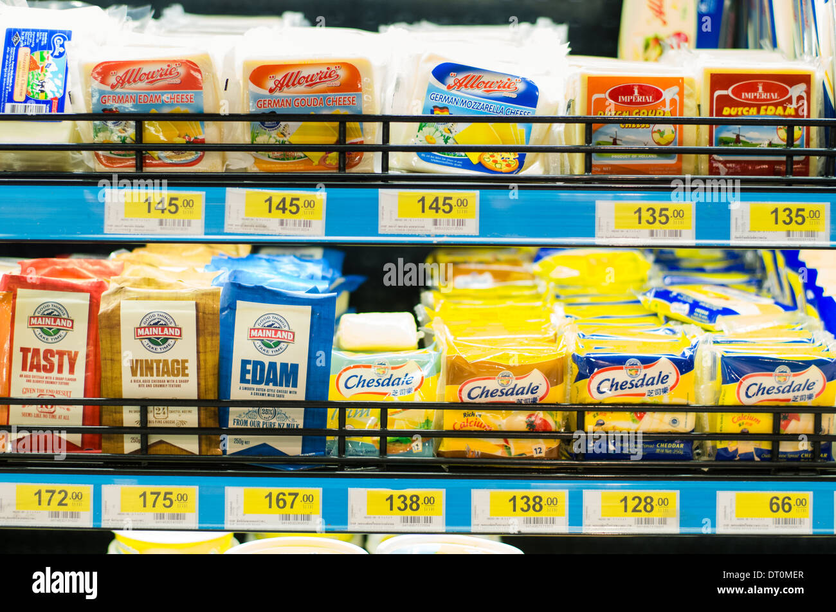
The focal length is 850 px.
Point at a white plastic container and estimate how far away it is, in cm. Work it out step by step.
Position in the image: (296, 546)
Edges: (224, 553), (363, 549)
Apparent span = √((363 − 224)² + (553 − 549)²) = 139 px
Actual span ≈ 10.2 cm
Depth = focal length × actual span / apparent span = 850 × 10.2 / 139 = 62.4 cm
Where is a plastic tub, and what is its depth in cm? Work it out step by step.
Position in the image: (443, 546)
Edges: (378, 546), (521, 551)
Apparent span = √((521 − 378)² + (551 − 546)²) = 143 px
Actual span ≈ 10.9 cm
Depth = focal length × actual span / apparent span = 850 × 10.9 / 143 = 64.8 cm
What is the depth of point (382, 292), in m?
0.80
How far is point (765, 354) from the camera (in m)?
0.56
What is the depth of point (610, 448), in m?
0.55
